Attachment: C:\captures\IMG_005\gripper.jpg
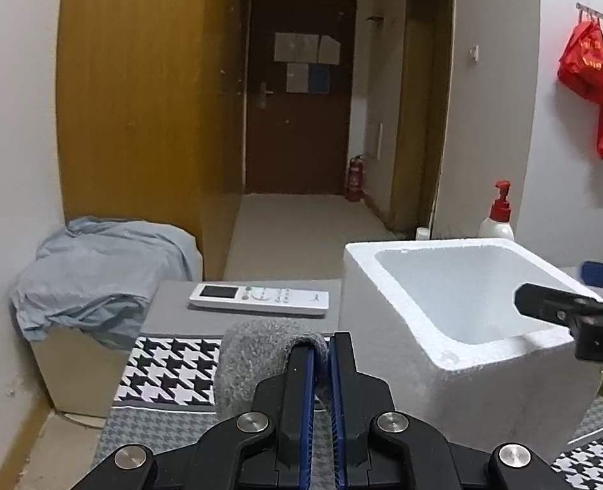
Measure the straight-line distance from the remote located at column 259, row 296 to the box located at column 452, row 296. 27 cm
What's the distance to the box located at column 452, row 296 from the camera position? 36 cm
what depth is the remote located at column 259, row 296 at 53 cm
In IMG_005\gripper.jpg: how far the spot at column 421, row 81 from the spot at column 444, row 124 75 cm
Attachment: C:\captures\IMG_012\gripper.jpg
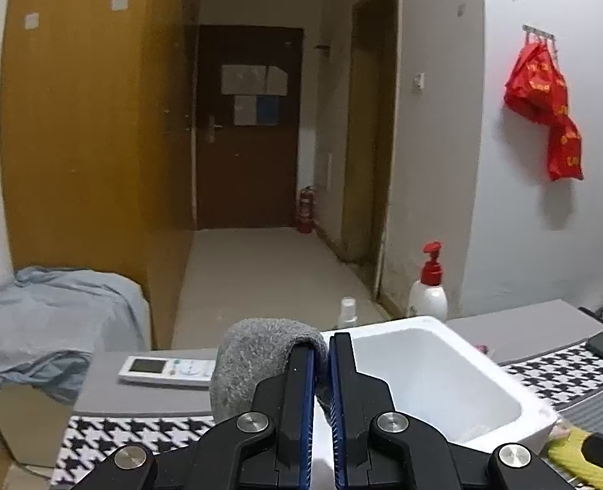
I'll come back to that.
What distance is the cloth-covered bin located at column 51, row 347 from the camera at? 92 cm
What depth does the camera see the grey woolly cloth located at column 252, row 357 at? 11 cm
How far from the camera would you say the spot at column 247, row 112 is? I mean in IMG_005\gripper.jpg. 374 cm
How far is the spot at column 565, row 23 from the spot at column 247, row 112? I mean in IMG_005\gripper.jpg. 308 cm
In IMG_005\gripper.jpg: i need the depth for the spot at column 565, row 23 116 cm
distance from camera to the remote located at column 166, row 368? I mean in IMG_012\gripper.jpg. 50 cm
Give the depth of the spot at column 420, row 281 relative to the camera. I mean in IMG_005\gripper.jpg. 34 cm
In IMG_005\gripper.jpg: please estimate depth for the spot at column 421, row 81 266 cm
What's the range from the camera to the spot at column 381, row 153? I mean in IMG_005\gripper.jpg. 332 cm
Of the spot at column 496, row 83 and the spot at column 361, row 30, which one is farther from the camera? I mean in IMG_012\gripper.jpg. The spot at column 361, row 30
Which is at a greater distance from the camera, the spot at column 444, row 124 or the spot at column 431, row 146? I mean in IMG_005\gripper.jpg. The spot at column 431, row 146
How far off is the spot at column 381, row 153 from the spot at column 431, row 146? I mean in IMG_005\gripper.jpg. 84 cm
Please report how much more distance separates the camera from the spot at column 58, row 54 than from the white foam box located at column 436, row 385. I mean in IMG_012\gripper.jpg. 77 cm
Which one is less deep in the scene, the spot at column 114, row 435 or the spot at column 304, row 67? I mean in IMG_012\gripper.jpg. The spot at column 114, row 435
